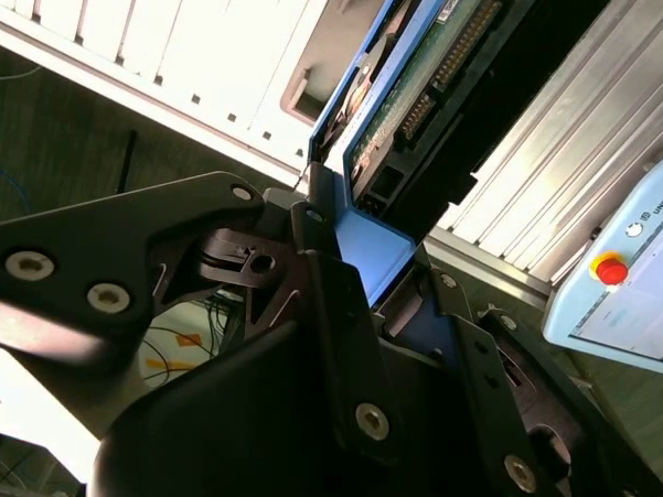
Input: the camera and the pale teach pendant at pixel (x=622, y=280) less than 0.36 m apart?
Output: No
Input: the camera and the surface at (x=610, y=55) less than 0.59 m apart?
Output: Yes
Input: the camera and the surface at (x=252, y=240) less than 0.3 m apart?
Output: Yes
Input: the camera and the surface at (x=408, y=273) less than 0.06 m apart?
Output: No
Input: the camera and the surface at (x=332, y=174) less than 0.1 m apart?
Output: No
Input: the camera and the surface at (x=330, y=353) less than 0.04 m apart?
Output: No
